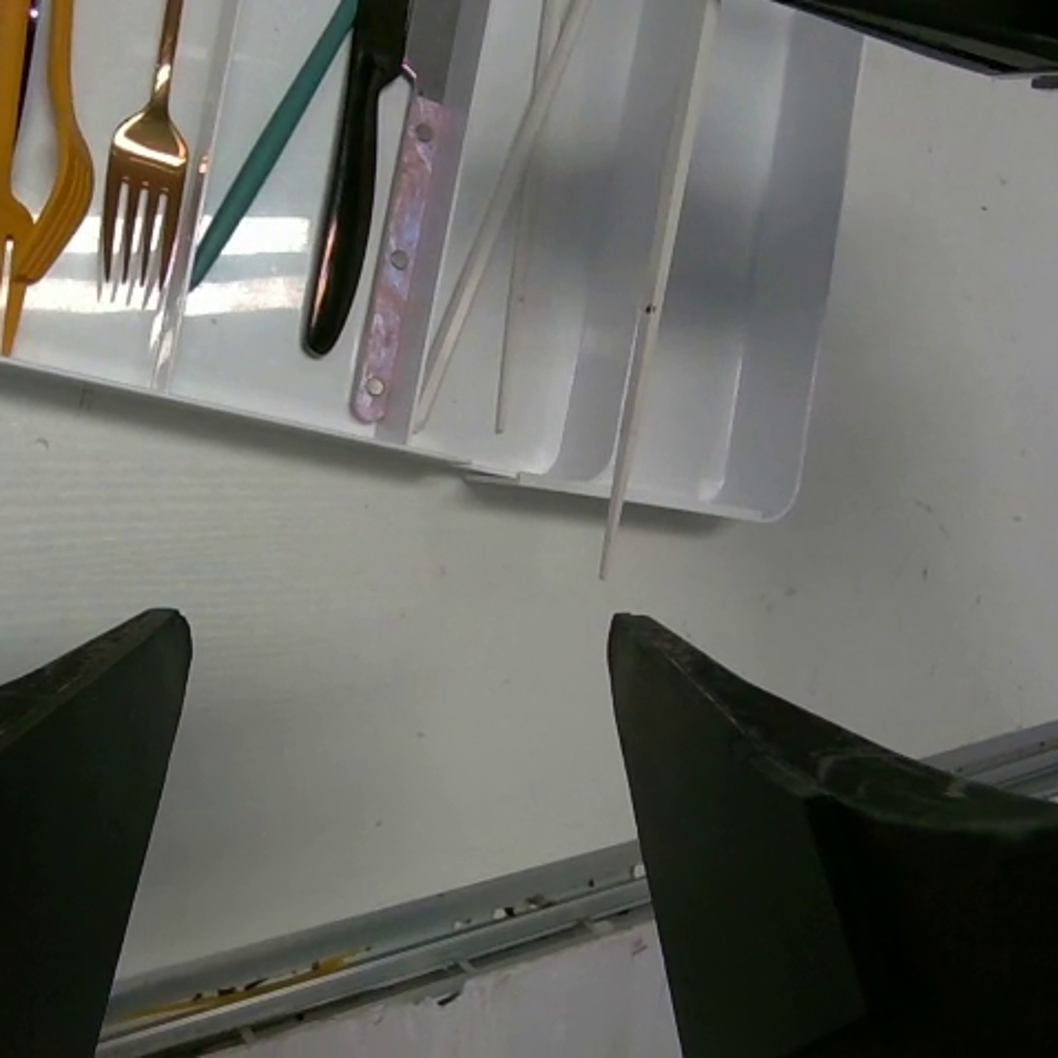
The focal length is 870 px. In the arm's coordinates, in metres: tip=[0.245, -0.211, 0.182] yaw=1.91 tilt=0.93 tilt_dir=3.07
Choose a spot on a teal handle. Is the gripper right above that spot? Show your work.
Teal handle: at (306, 83)
Where the gripper would land: (183, 556)
Error right in the image ≈ 0.039 m
Error up in the image ≈ 0.161 m
Image right, in the arm's axes = (cos(yaw), sin(yaw)) = (cos(1.91), sin(1.91)) = (-0.333, 0.943)
Image up, in the arm's axes = (-sin(yaw), cos(yaw)) = (-0.943, -0.333)
Move = error right * image right + error up * image up = 0.039 * (-0.333, 0.943) + 0.161 * (-0.943, -0.333) = (-0.165, -0.017) m
Goal = tip + move = (0.245, -0.211) + (-0.165, -0.017) = (0.080, -0.228) m
Distance to move = sqrt((-0.165)^2 + (-0.017)^2) = 0.166 m
Lined up (within 0.02 m)? 0.166 >= 0.02, so no
